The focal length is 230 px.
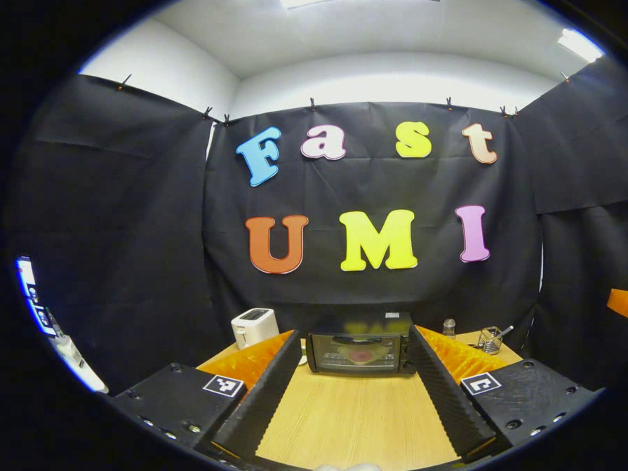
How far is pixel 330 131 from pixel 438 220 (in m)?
0.762

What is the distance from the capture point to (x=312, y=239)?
1.049 meters

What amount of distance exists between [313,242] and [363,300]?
1.235ft

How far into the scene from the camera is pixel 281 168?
3.689 feet

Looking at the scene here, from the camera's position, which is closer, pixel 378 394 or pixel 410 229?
pixel 378 394

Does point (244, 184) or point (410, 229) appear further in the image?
point (244, 184)

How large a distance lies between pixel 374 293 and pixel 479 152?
39.03 inches

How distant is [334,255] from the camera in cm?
101.7

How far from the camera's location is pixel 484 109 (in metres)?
0.876

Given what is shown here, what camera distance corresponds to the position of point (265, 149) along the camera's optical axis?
45.04 inches

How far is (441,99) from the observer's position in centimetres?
96.6

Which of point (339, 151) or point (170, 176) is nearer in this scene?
point (170, 176)

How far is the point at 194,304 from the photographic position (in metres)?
0.939

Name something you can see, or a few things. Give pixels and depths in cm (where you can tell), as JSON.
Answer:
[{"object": "wooden table", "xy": [351, 420]}, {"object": "black electric oven", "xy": [358, 350], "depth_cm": 58.0}, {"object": "white toaster", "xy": [253, 326], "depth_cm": 76.5}]

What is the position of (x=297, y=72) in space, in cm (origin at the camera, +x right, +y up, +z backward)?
(-20.8, 137.9, -126.6)

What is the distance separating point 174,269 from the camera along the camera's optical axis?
2.879ft

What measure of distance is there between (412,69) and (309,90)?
75.3 cm

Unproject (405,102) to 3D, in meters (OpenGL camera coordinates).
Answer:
(0.483, 0.884, -1.007)
